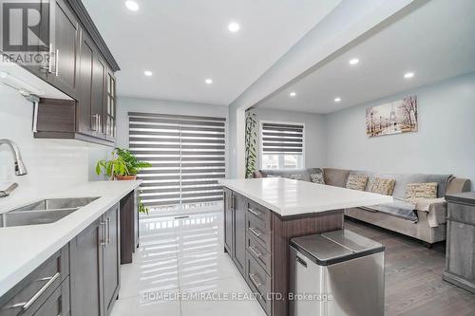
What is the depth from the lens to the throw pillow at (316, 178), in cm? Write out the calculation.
Opposite edges: (310, 178), (324, 178)
Real size across the line of sight ≈ 35.8 cm
Size in the image = 324 − 310 = 14 px
Focal length ≈ 200 px
Depth = focal length × real size / size in the image = 200 × 35.8 / 14 = 511.4 cm
